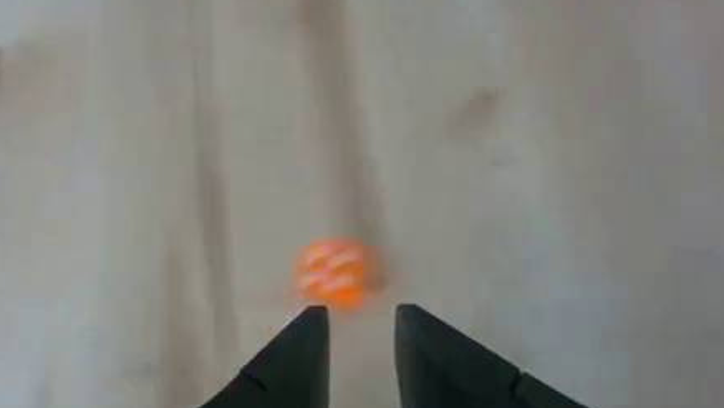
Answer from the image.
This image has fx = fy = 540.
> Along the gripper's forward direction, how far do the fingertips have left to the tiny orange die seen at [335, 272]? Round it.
3cm.
